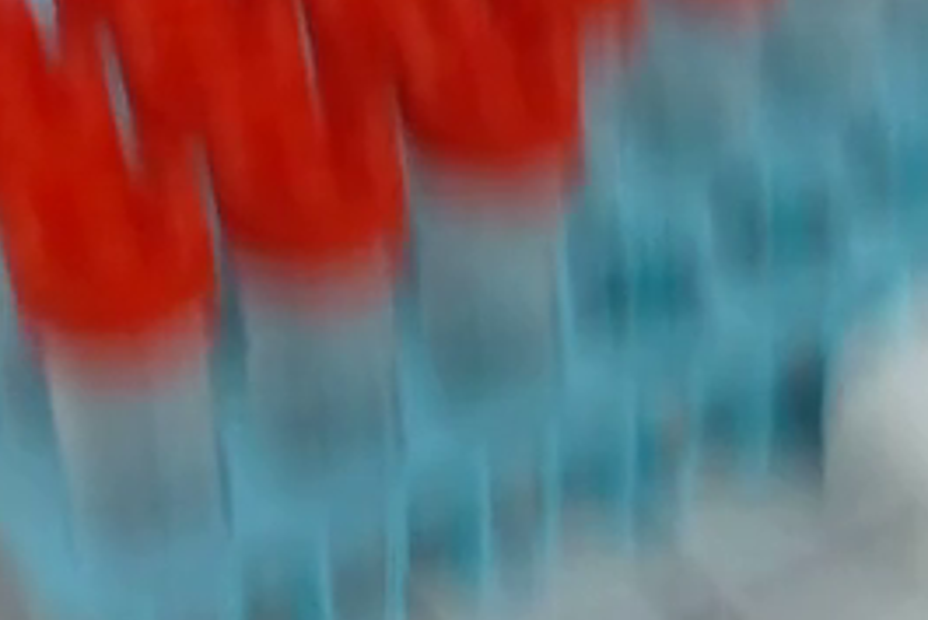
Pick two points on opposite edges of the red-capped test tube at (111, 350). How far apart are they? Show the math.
Actual size ≈ 2.6 cm
Opposite edges: (42, 361), (211, 335)
Size in the image = √((211 - 42)² + (361 - 335)²) = 171 px
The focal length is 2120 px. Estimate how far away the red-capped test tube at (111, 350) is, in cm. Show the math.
Depth = focal length · actual size / size in the image = 2120 · 2.6 / 171 = 32.2 cm
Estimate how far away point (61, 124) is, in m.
0.34
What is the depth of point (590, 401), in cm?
38.8
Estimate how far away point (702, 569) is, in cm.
43.0
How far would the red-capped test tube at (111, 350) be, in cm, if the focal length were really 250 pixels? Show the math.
Depth = focal length · actual size / size in the image = 250 · 2.6 / 171 = 3.8 cm
